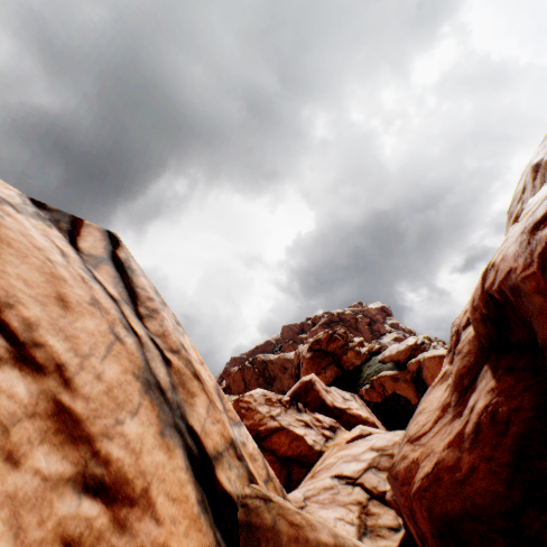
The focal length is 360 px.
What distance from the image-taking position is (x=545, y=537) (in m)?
5.65

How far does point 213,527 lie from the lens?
25.1 feet

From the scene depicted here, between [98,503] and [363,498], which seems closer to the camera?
[98,503]

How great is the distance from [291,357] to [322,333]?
1258cm

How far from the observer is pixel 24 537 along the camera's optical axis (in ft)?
13.7

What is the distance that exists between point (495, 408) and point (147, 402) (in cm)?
701

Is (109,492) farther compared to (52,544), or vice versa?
(109,492)

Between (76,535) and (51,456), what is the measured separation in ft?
3.55

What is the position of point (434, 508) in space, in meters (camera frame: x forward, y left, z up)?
(7.72, -3.17, -4.67)

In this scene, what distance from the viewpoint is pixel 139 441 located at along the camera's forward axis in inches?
275

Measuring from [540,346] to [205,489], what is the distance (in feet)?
23.5

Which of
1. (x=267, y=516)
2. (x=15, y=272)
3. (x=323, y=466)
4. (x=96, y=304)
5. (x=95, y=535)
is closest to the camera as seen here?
(x=95, y=535)

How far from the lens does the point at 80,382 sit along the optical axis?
6.36 metres

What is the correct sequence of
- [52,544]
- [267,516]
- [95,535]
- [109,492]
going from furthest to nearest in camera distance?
[267,516], [109,492], [95,535], [52,544]

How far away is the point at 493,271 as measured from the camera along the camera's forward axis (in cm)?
775

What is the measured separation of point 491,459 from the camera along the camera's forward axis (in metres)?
7.02

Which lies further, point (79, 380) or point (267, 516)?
point (267, 516)

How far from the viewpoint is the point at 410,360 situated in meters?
49.9

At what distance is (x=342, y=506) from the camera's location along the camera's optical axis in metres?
12.9

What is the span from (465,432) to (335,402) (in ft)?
68.9

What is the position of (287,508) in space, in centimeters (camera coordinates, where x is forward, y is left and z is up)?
(902, -29, -563)

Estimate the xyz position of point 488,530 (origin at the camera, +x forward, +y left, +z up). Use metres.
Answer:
(6.71, -3.63, -4.38)

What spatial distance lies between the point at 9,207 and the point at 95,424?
204 inches
